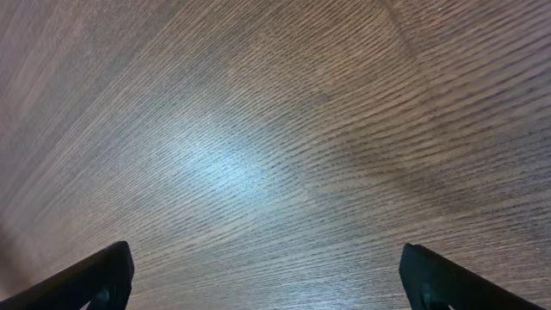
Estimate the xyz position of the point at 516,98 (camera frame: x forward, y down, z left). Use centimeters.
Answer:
(11.4, -2.3, -10.0)

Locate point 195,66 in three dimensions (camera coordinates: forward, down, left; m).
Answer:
(0.188, -0.059, 0.052)

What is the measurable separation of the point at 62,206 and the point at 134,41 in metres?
0.204

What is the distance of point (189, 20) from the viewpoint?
0.605 ft

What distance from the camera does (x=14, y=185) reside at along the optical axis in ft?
1.133

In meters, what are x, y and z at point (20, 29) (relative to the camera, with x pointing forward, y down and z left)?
(0.283, -0.127, 0.258)

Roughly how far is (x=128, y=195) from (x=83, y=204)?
76 millimetres

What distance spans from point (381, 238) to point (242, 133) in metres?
0.100

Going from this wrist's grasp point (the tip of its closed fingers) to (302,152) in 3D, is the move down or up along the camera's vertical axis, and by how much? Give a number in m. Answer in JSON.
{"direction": "up", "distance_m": 0.035}

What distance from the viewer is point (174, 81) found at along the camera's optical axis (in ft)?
0.649

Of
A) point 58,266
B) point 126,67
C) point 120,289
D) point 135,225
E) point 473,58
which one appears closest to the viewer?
point 120,289

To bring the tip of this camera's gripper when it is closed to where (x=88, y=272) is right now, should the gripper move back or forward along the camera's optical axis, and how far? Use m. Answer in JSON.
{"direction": "back", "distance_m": 0.024}

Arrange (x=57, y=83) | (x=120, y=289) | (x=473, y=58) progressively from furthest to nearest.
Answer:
(x=57, y=83) → (x=473, y=58) → (x=120, y=289)

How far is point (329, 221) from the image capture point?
0.518 feet

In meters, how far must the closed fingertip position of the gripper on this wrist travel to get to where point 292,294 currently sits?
0.099

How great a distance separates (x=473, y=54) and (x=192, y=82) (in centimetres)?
15.8

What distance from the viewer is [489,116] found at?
0.118 m

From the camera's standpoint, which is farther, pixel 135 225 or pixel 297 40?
pixel 135 225

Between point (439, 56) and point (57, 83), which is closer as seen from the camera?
point (439, 56)

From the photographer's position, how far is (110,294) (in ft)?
0.267

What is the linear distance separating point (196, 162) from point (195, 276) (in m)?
0.091

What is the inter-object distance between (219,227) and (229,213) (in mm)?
15

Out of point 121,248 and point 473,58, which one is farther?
point 473,58

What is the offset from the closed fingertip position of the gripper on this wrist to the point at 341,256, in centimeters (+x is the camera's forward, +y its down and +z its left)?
(6.3, 2.3, -3.9)

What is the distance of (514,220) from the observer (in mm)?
119

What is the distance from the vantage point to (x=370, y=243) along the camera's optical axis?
0.149 meters

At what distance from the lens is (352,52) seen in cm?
14.1
